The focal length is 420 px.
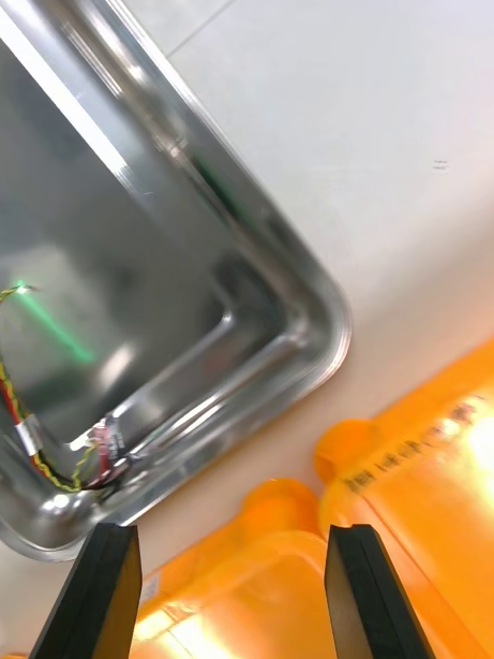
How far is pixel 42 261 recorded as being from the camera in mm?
253

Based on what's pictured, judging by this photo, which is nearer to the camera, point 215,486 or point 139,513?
point 139,513

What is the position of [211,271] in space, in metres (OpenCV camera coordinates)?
(-0.021, -0.035, 0.253)

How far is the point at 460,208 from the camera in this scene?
248mm

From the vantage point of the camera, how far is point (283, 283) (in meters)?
0.249

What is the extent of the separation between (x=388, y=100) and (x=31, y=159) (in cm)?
20.7

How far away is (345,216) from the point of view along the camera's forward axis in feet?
0.818

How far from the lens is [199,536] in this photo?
0.288 m

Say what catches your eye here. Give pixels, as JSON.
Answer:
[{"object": "cable", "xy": [18, 421]}]

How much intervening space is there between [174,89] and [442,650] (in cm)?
33.1

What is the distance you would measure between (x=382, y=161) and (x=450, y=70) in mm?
59

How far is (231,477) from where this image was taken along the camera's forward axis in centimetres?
27.9

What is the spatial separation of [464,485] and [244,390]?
160 millimetres

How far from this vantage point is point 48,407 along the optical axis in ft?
0.887

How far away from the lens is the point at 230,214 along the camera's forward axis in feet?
0.801

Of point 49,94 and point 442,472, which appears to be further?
point 442,472

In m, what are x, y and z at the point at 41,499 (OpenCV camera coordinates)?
(-0.137, 0.113, 0.275)

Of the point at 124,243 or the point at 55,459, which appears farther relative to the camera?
the point at 55,459
